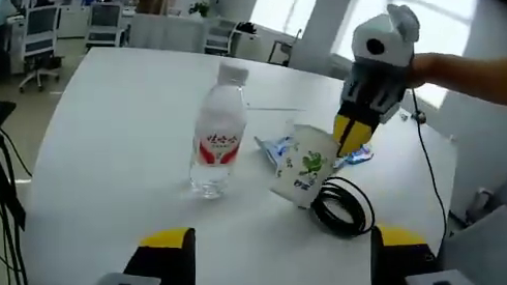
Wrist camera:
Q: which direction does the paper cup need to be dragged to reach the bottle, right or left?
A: left
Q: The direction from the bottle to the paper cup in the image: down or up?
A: down
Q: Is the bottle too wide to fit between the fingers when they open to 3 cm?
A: yes
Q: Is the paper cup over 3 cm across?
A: yes
